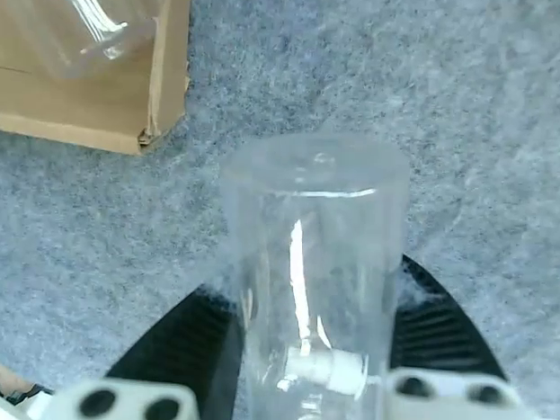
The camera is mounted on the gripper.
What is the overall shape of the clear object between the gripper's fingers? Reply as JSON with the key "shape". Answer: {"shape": "cylindrical"}
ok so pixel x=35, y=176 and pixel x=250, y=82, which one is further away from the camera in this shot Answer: Pixel x=35, y=176.
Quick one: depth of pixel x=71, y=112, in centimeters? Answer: Around 12.8 cm.
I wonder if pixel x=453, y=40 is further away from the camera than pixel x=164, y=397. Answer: Yes.
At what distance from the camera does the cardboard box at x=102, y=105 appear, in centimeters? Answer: Around 13.4 cm.
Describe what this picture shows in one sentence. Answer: A gripper with black fingers holds a clear plastic container above a mottled blue-grey surface, with part of a brown cardboard box in the upper left corner.
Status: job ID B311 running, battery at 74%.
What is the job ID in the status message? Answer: The job ID is B311.
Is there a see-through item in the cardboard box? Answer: Yes, there is a see-through item in the cardboard box.
